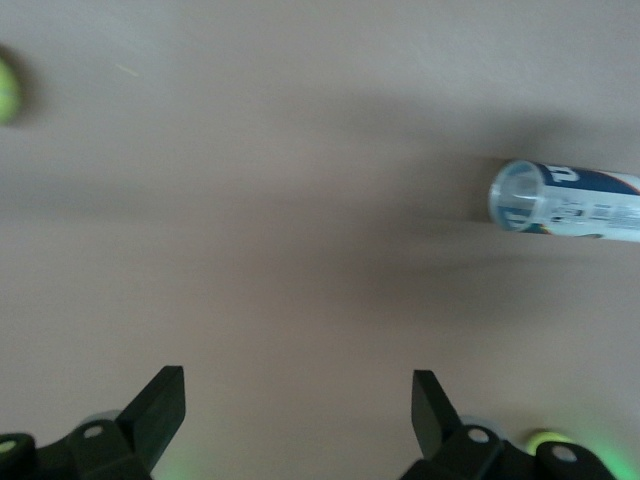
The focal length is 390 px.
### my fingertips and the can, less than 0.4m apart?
Yes

